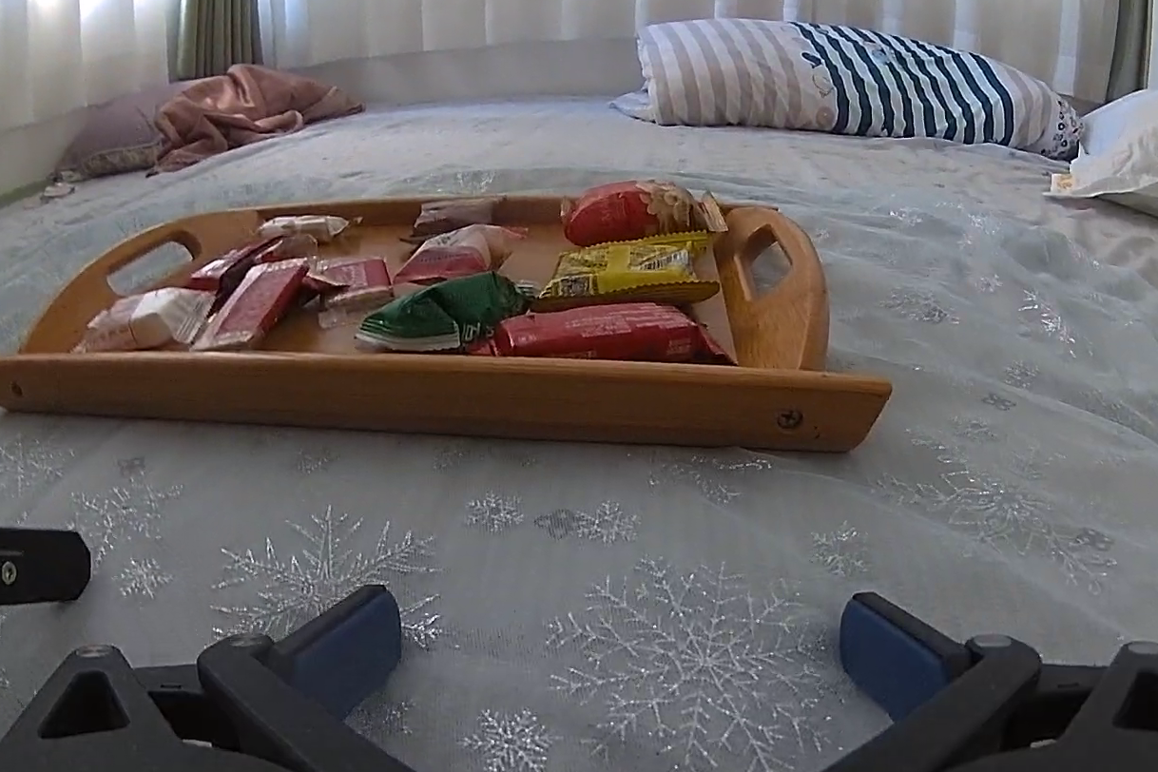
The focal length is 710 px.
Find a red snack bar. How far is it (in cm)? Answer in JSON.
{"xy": [617, 330], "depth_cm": 24.3}
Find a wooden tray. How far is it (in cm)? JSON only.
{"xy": [310, 377], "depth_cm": 21.5}
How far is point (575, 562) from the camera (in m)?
0.173
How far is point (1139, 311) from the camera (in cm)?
36.0
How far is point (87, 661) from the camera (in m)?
0.070
